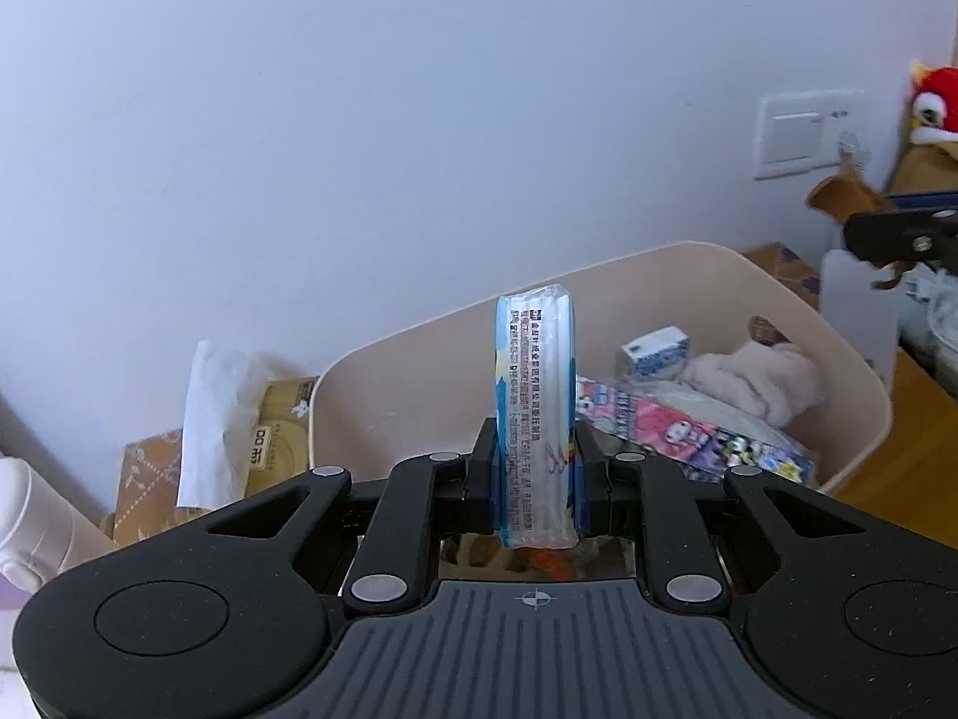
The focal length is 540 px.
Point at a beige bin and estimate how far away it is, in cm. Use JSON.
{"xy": [368, 387], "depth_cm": 29.1}
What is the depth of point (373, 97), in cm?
29.7
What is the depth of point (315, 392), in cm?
25.6
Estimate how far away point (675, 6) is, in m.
0.33
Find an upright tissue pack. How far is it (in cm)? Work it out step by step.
Pixel: (536, 401)
Edge pixels: (496, 418), (574, 417)
Size in pixels = √((574 − 496)² + (418 − 417)²) = 78 px
True size ≈ 1.8 cm
Distance from the camera = focal length × true size ÷ size in pixels = 540 × 1.8 ÷ 78 = 12.5 cm
